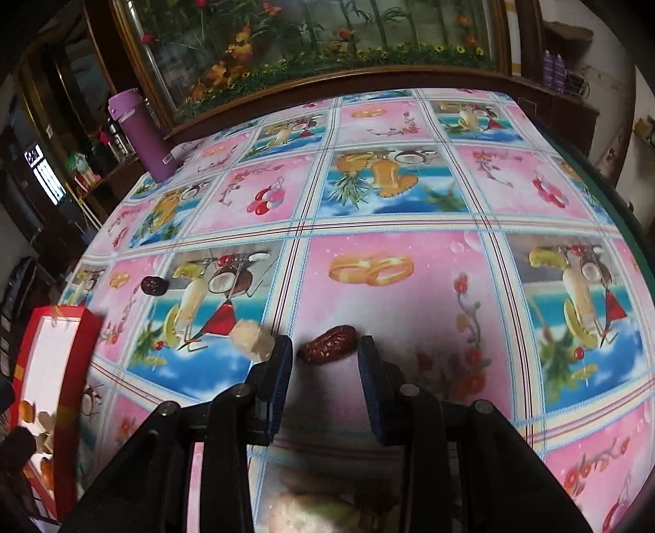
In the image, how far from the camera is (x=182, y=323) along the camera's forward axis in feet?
0.55

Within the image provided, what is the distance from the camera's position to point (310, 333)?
0.463 feet

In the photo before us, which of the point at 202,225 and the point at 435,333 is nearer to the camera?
the point at 435,333

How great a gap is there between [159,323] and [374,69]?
1.17 meters

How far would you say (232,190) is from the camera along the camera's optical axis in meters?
0.27

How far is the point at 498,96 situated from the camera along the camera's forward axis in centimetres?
27.6

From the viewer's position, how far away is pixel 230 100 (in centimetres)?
96.2

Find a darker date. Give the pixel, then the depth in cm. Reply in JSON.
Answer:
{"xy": [153, 284], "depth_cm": 18.5}

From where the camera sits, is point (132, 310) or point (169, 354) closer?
point (169, 354)

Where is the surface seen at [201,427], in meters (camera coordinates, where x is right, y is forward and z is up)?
(-0.040, 0.064, -0.048)

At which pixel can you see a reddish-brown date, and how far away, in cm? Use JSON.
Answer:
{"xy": [329, 350], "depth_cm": 12.0}

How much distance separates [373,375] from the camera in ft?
0.29

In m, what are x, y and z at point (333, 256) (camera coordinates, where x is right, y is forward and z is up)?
(0.006, 0.171, 0.014)

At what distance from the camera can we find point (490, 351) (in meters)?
0.11

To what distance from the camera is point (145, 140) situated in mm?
334

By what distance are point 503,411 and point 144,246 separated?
0.37 m

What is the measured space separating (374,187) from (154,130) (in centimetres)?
44.1

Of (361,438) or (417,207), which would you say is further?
(417,207)

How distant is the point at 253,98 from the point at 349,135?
38.15 inches
